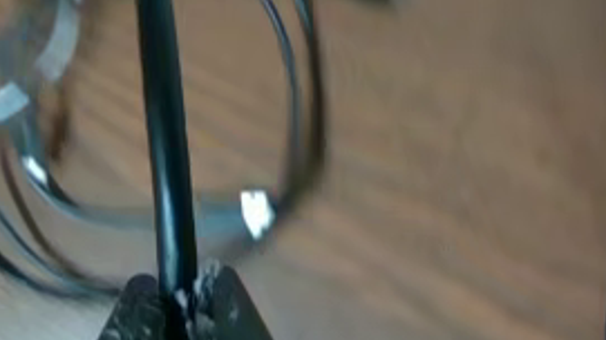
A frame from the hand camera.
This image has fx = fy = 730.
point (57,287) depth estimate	365 millimetres.
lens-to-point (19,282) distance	367 millimetres.
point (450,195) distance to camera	358 millimetres.
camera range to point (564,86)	362 millimetres.
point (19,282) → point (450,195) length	219 millimetres.
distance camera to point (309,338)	354 millimetres.
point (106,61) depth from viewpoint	380 millimetres.
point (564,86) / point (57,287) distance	265 millimetres.
